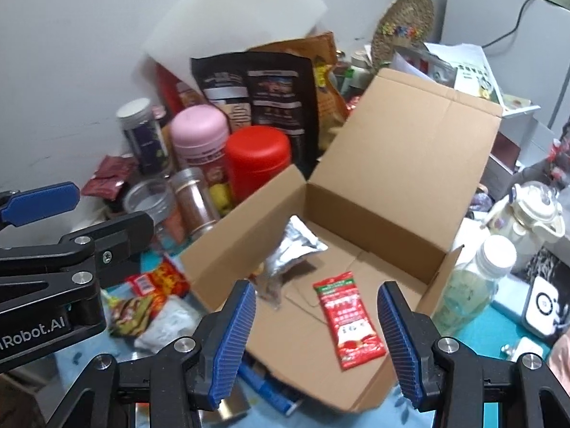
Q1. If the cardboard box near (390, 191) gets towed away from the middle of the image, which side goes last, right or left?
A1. Left

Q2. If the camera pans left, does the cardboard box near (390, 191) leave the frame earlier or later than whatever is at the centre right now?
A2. Earlier

